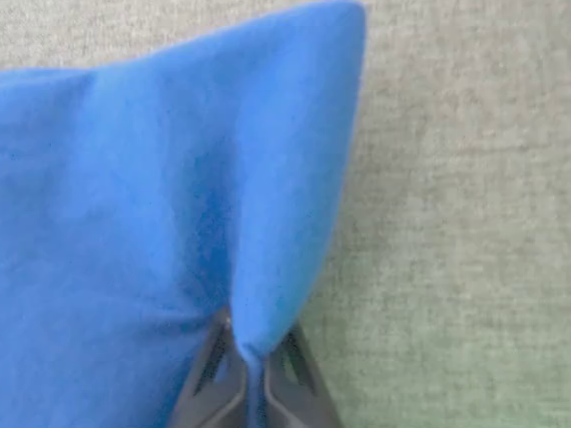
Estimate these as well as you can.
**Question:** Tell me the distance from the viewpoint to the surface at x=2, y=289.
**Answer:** 3.7 inches

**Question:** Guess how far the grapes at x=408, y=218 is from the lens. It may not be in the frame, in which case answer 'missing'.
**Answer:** missing

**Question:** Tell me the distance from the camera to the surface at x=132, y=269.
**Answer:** 3.8 inches

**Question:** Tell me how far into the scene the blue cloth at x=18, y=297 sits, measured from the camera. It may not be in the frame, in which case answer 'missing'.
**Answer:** 3.6 inches

